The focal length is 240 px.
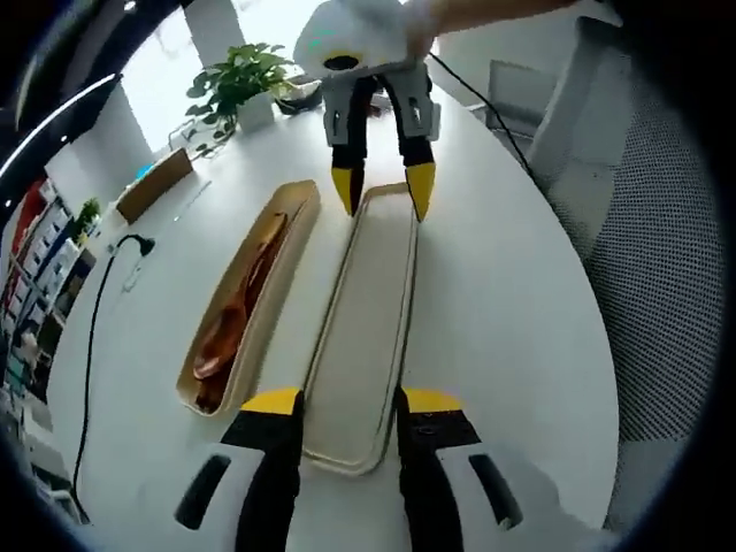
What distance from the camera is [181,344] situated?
177mm

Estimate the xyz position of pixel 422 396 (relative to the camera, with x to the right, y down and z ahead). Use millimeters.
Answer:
(27, 52, 97)

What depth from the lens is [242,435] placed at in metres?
0.062

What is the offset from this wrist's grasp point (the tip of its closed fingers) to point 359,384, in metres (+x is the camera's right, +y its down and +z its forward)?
(0.001, 0.010, 0.005)

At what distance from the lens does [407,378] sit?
4.95 inches

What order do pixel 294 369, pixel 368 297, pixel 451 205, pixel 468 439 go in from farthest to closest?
pixel 451 205 > pixel 368 297 > pixel 294 369 > pixel 468 439

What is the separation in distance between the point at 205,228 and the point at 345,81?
0.278m

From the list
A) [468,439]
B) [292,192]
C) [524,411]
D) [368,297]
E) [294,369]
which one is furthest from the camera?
[292,192]

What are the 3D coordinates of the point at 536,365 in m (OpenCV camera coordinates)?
(0.102, 0.050, 0.108)

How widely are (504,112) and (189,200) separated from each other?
1.610 metres

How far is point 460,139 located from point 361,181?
0.211m

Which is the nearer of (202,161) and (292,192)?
(292,192)

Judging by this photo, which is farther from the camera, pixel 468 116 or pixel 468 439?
pixel 468 116

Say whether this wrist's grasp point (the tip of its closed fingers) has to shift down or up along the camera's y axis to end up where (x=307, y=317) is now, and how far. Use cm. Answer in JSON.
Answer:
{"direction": "up", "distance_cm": 2.3}

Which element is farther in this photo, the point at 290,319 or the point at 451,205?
the point at 451,205

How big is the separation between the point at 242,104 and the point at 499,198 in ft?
2.849

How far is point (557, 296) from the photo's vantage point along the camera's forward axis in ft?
0.421

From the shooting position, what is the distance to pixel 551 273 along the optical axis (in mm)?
140

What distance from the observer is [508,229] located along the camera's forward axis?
0.174m

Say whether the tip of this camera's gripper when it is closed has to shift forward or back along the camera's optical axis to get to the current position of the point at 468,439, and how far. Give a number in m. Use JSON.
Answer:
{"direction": "back", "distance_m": 0.061}

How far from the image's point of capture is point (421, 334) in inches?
5.53

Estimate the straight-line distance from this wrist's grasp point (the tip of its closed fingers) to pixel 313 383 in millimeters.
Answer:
31

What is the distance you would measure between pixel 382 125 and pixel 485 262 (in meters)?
0.362

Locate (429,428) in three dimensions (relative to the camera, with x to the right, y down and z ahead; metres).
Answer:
(0.025, 0.054, 0.074)

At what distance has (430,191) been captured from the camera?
0.179 meters

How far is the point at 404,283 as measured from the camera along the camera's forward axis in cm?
16.5

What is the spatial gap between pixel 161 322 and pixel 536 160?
0.480 m
